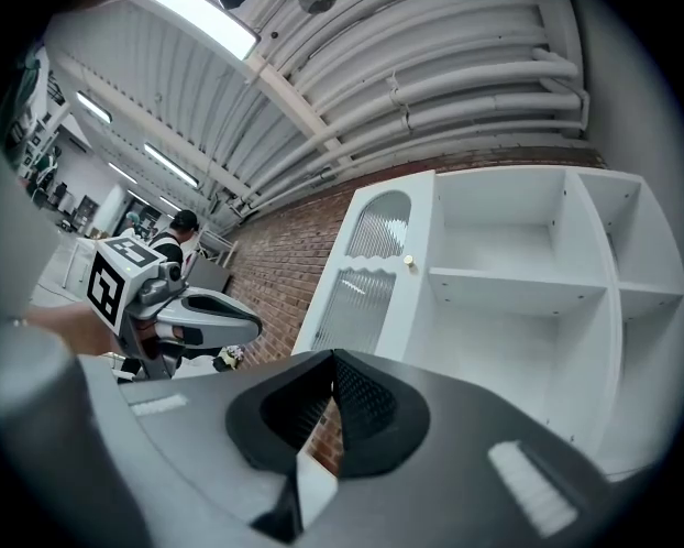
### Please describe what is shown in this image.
A wide-angle view from a gripper shows a white cabinet with an open door of ribbed glass panels beside a brick wall, with another robotic device bearing black-and-white markers and a person in a dark cap in the background.

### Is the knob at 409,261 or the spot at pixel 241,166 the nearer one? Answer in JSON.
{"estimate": "knob at 409,261"}

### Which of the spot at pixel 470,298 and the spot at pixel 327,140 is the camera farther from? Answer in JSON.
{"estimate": "spot at pixel 327,140"}

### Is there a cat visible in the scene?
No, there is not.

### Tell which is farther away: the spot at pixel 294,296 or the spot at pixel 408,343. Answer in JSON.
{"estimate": "spot at pixel 294,296"}

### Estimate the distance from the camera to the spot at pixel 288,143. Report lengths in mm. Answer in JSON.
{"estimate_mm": 1528}

